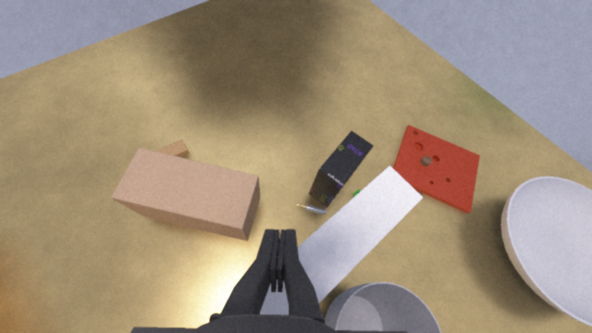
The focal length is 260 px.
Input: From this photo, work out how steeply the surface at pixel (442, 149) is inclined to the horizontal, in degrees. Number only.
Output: 0
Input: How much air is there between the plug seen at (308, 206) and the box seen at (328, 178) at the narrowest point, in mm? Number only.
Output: 5
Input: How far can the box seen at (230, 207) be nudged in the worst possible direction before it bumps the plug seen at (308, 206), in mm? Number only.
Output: 53
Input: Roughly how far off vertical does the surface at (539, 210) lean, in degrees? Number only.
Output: 63
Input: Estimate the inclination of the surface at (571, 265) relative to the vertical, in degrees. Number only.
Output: 88
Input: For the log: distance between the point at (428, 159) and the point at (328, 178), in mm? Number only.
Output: 202
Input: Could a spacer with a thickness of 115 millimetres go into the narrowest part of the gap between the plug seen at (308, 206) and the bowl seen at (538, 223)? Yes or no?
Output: yes
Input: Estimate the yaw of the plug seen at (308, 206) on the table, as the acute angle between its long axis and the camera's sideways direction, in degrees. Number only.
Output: 15
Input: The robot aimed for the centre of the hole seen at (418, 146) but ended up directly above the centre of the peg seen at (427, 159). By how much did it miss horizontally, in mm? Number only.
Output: 29
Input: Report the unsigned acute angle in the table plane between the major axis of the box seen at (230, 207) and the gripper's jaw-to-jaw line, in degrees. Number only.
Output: 11
